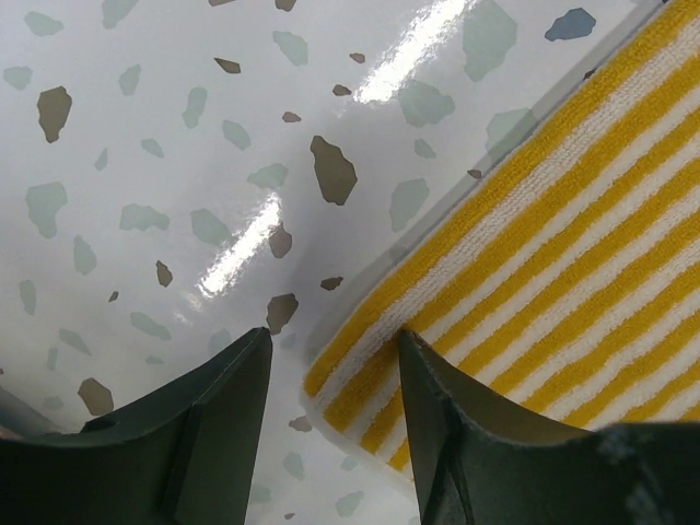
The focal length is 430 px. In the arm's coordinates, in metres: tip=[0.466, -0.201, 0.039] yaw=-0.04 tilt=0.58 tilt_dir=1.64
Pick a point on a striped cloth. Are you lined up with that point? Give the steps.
Striped cloth: pixel (555, 287)
Where the gripper would land: (339, 314)
Gap right in the image ≈ 0.083 m
Gap up in the image ≈ 0.012 m
Image right, in the arm's axes = (cos(yaw), sin(yaw)) = (cos(-0.04), sin(-0.04)) = (0.999, -0.040)
Image up, in the arm's axes = (-sin(yaw), cos(yaw)) = (0.040, 0.999)
Move = gap right · image right + gap up · image up = 0.083 · (0.999, -0.040) + 0.012 · (0.040, 0.999) = (0.083, 0.009) m
Target = tip + move = (0.466, -0.201) + (0.083, 0.009) = (0.549, -0.192) m
Length of the move = √(0.083² + 0.009²) = 0.083 m
Lined up (within 0.02 m)? 0.083 ≥ 0.02, so no
